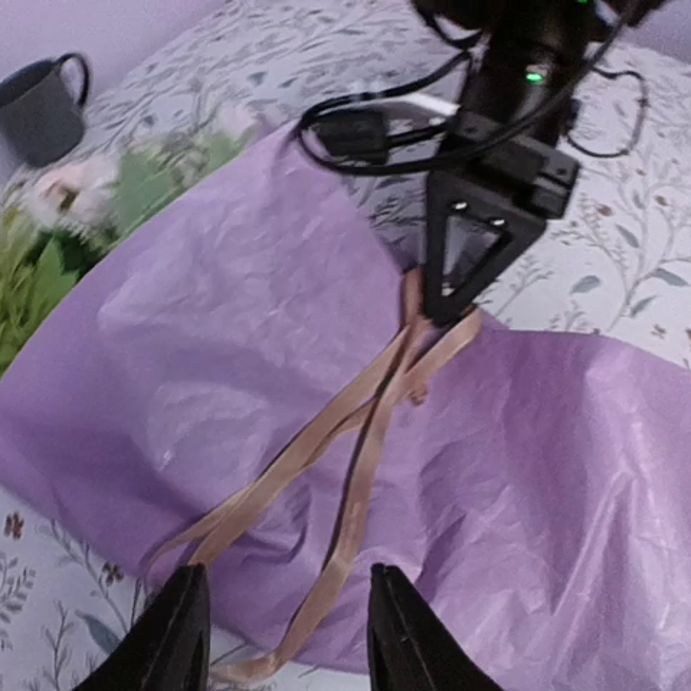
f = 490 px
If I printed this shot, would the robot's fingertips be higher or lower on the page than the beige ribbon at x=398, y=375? lower
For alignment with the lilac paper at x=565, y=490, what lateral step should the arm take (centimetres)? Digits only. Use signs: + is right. +11.0
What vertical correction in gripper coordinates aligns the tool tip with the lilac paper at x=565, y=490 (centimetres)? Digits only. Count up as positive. -3.9
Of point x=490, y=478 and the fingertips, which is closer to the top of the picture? point x=490, y=478
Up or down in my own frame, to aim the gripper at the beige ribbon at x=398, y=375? down
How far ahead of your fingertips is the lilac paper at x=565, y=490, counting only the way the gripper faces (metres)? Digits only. 0.063
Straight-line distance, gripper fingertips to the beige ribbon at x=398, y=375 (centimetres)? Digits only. 16.1
